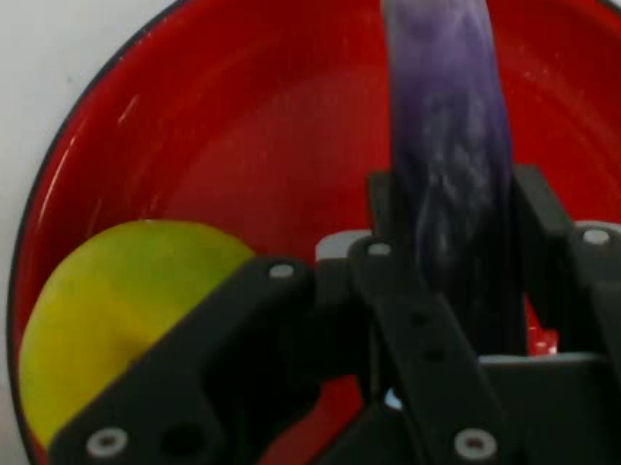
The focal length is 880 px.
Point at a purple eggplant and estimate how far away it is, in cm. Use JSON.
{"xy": [444, 119], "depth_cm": 18.6}
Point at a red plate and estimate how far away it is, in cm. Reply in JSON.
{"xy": [243, 103], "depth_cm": 32.5}
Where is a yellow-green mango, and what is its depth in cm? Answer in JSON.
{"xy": [117, 315], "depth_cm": 25.0}
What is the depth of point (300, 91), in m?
0.327
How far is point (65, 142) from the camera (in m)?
0.294
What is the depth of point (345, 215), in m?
0.318
